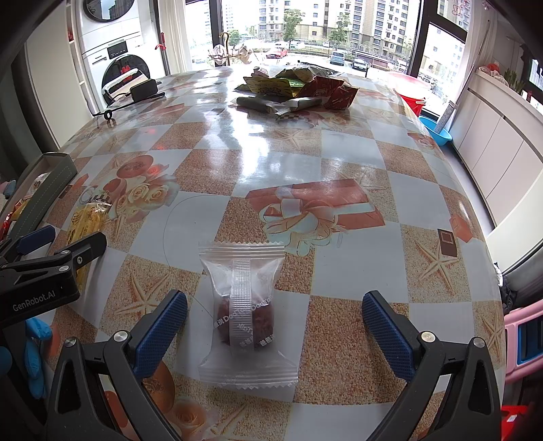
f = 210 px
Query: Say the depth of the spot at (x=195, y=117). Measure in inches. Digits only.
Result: 9.6
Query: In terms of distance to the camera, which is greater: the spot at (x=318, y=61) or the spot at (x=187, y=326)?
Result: spot at (x=318, y=61)
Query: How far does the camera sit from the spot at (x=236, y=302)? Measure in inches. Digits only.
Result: 3.5
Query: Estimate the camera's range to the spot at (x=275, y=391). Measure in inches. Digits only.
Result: 3.3
